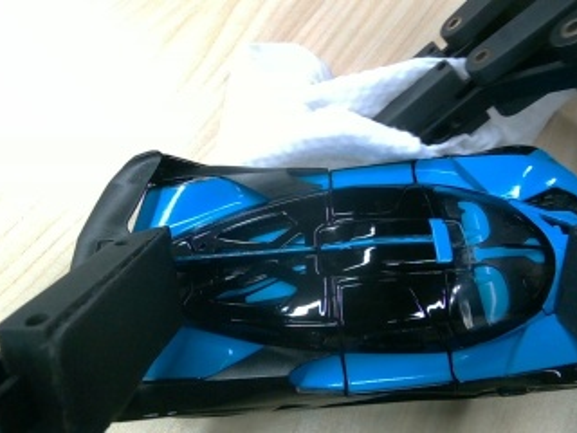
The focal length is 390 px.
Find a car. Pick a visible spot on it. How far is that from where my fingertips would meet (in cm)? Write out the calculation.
Where the fingertips would meet: at (361, 242), depth ≈ 11.4 cm
Car: at (368, 275), depth ≈ 9.2 cm
Ahead = object depth - fingertip depth = 9.2 - 11.4 = -2.2 cm
Right of the fingertips ≈ 0.0 cm
Down from the fingertips ≈ 0.6 cm
Distance = √(ahead² + right² + down²) = √((-2.2)² + 0.0² + 0.6²) = 2.3 cm
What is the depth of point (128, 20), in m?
0.198
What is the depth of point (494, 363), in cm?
8.2
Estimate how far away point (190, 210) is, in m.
0.107
